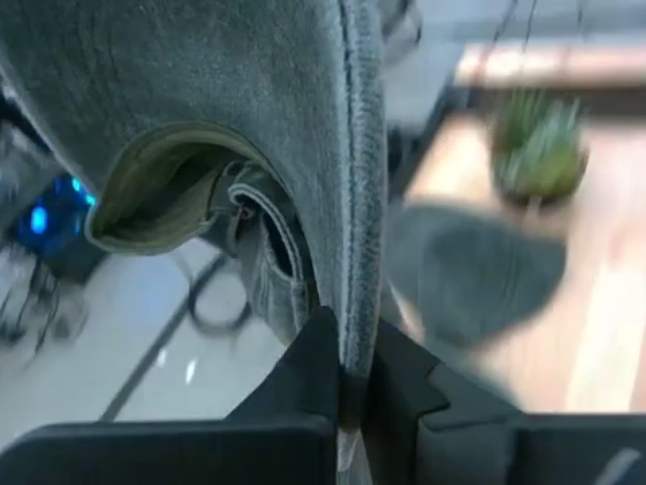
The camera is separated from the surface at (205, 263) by 6.7 feet.
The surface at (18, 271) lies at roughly 7.9 feet from the camera.
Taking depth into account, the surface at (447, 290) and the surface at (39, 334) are 7.5 feet apart.
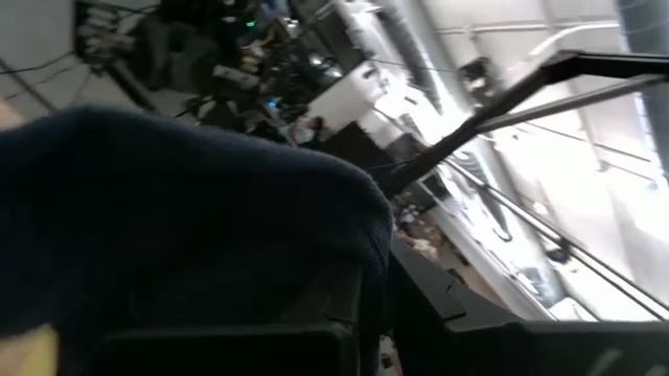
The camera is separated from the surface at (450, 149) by 2.5 feet.
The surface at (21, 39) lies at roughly 8.1 feet from the camera.
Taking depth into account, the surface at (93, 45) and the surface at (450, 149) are 2.1 feet apart.
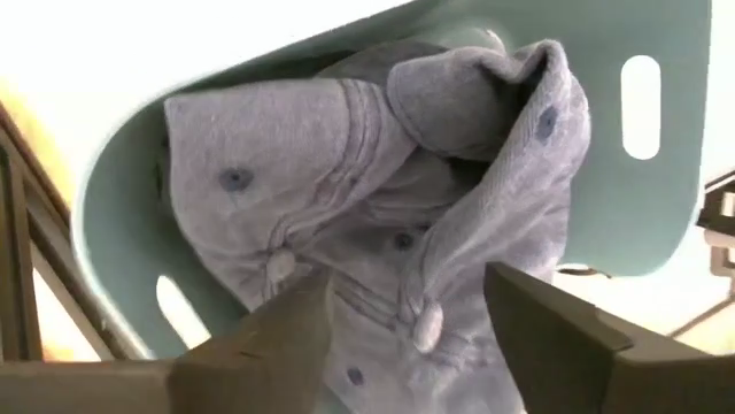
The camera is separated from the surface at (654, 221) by 0.7 feet.
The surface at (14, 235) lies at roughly 0.6 feet from the camera.
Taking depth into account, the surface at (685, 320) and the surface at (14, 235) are 2.3 feet apart.
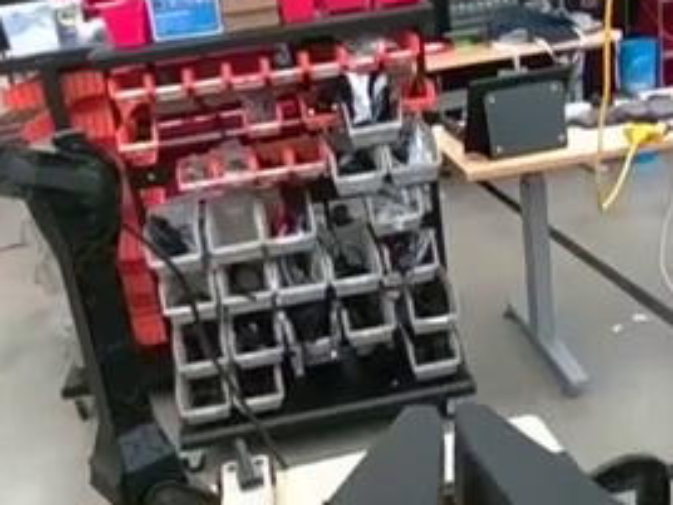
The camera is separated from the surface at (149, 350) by 9.5 feet.
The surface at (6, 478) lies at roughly 8.3 feet from the camera.
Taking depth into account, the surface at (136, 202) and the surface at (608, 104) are 5.0 feet apart.
